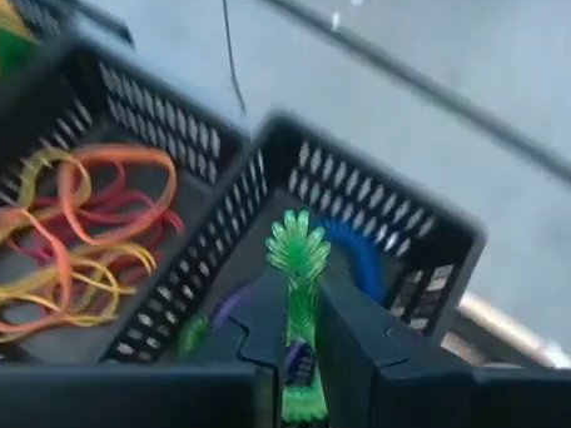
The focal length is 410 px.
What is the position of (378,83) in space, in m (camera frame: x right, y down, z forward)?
(0.229, -0.322, 1.006)

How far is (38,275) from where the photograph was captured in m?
0.199

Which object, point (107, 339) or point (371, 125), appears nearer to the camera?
point (107, 339)

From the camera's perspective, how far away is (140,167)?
232 millimetres

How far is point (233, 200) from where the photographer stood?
7.42 inches

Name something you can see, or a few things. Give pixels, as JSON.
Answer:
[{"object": "green rubber band", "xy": [297, 252]}]

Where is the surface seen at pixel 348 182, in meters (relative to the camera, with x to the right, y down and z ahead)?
(0.031, -0.016, 0.201)

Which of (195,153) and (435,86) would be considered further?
(435,86)

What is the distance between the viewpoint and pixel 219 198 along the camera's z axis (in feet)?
0.573

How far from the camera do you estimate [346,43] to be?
104.0cm

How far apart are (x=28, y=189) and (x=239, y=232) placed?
0.377 feet

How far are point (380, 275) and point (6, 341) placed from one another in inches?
7.47

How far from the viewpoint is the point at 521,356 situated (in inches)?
10.06

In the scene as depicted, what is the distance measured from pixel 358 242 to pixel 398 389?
166mm

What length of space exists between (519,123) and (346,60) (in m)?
0.456

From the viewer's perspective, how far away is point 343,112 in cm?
95.6

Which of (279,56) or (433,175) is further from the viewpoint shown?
(279,56)

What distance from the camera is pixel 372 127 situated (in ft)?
3.126
